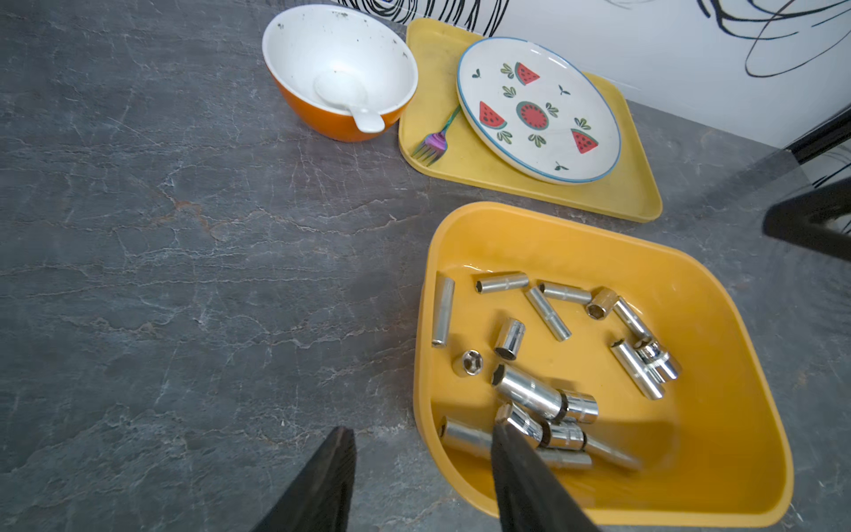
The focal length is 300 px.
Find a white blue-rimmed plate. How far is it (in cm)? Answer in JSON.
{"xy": [536, 109], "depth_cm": 35.0}
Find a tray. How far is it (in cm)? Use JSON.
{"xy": [707, 440], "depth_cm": 22.2}
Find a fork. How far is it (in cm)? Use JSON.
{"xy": [432, 148], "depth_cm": 28.5}
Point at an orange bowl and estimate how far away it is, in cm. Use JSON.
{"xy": [317, 39], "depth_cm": 25.7}
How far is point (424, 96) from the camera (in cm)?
31.7
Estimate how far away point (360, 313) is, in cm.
21.6
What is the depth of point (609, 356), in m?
0.255
